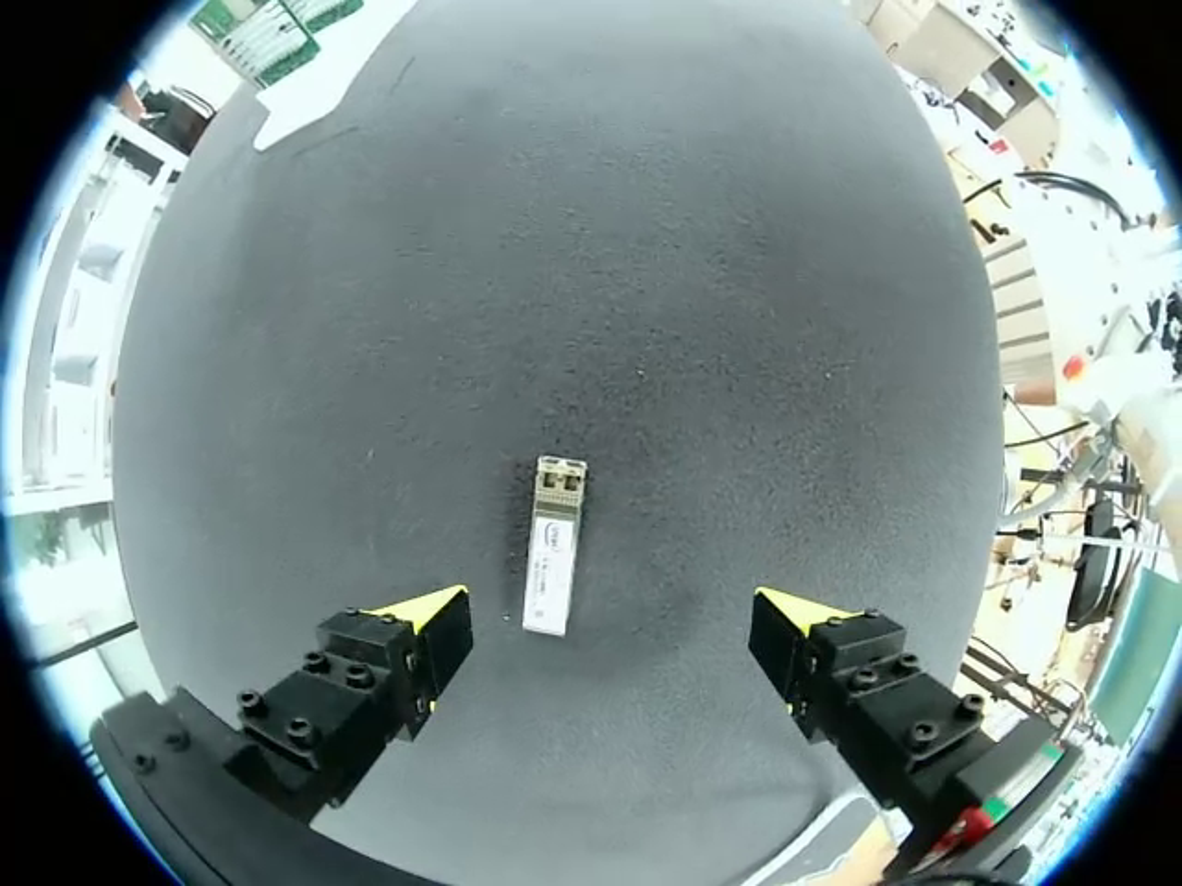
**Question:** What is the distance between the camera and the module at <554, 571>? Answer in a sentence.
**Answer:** The distance from the camera to the module at <554, 571> is 11.3 cm.

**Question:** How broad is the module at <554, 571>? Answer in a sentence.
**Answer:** The breadth of the module at <554, 571> is about 1.4 cm.

